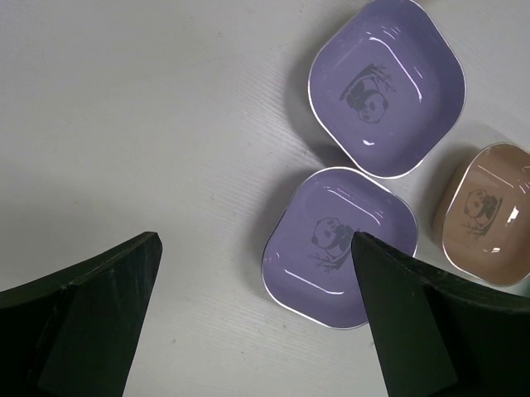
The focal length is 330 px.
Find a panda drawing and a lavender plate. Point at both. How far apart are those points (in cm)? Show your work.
Panda drawing: pixel (332, 237), depth ≈ 33.7 cm
Lavender plate: pixel (308, 272), depth ≈ 33.6 cm
Offset across the image ≈ 4.4 cm
Depth offset = 33.7 - 33.6 = 0.1 cm
Distance = √(offset across the image² + depth offset²) = √(4.4² + 0.1²) = 4.4 cm
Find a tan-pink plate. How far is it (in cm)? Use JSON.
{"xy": [483, 214], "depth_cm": 37.5}
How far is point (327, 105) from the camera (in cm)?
31.4
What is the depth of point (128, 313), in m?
0.12
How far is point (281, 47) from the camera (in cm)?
29.9
